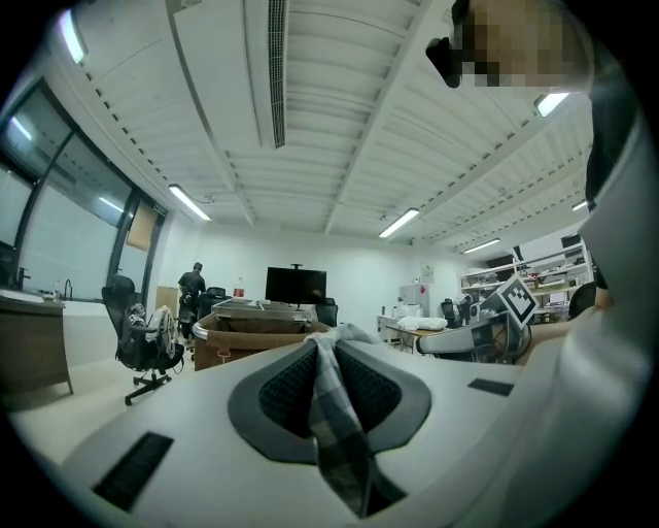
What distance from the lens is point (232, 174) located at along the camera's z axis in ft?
6.653

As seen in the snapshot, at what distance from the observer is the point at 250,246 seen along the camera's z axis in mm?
3466

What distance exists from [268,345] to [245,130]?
1.778m

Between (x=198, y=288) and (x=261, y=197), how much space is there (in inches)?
81.70

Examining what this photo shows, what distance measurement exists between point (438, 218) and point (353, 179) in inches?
101.93

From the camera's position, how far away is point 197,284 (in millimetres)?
2310

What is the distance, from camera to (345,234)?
13.415 ft

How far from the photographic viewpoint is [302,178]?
2.324 meters

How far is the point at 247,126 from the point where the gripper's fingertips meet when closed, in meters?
1.804

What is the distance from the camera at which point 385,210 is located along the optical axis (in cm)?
314.7

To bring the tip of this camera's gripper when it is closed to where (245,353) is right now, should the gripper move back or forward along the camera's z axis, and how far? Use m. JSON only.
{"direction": "forward", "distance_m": 0.224}

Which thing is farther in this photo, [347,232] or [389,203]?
[347,232]

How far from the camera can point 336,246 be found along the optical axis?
3944mm

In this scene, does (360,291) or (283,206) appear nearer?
(283,206)

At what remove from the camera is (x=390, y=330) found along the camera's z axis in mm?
3711

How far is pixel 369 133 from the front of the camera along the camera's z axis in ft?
4.397

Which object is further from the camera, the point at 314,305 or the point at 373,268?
the point at 373,268

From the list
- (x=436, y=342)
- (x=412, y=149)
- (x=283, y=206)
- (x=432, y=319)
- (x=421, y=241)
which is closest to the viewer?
(x=436, y=342)

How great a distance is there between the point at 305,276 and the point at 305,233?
1221mm

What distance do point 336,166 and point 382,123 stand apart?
95.5 centimetres

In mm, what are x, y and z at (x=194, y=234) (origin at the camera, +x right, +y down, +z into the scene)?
(-3195, -632, 3038)

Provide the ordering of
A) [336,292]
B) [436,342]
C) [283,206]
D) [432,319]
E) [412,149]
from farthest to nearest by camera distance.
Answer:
[336,292]
[283,206]
[432,319]
[412,149]
[436,342]

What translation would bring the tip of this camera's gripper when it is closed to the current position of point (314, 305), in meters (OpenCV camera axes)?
(-0.281, 0.917, 3.164)

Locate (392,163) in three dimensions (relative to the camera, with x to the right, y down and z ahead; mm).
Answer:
(928, -1380, 1894)

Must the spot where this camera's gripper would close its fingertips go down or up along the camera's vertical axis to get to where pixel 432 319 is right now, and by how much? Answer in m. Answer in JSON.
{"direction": "down", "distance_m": 0.796}

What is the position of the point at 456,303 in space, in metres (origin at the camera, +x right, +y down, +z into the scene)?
(2.962, 0.981, 2.887)

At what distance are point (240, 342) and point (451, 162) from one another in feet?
9.478
